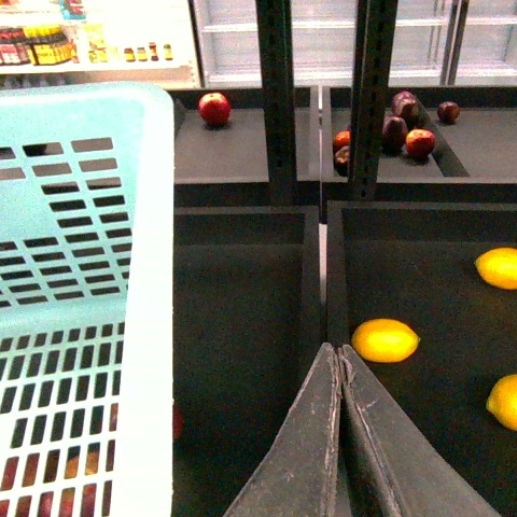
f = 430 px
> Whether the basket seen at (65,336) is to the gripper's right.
nope
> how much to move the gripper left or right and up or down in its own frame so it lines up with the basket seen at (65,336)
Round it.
left 22 cm; down 17 cm
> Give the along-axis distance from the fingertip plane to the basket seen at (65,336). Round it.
21 cm
